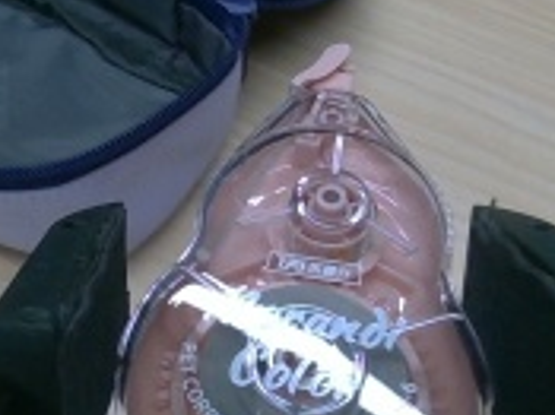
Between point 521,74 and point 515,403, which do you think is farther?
point 521,74

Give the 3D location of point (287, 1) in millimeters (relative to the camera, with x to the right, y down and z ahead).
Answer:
(3, -72, 241)

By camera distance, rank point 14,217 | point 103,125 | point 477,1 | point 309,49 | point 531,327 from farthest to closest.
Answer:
point 477,1, point 309,49, point 103,125, point 14,217, point 531,327

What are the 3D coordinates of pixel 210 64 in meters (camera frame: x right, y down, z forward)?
(-0.024, -0.050, 0.242)

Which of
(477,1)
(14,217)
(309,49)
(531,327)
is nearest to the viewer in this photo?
(531,327)

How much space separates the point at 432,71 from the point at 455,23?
3.4 centimetres

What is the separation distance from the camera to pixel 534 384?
0.266 ft

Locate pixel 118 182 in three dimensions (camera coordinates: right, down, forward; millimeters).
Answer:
(-44, -7, 188)

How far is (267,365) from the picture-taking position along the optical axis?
0.083 meters

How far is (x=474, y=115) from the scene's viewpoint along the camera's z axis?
0.269 metres

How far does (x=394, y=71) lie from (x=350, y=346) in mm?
210

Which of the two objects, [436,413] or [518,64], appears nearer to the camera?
[436,413]

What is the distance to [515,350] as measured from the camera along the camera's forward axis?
8.5 cm

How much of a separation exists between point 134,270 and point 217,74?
0.216ft

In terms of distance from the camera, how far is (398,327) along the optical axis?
0.288 feet

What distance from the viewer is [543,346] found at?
0.260ft

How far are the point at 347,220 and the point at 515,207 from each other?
0.165 m

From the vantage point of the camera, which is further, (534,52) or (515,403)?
(534,52)

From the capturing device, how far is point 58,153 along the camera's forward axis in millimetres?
232

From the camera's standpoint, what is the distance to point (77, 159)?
0.573ft

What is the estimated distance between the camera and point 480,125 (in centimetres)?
26.6

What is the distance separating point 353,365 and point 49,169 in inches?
4.44

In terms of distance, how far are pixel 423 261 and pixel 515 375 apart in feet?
0.060
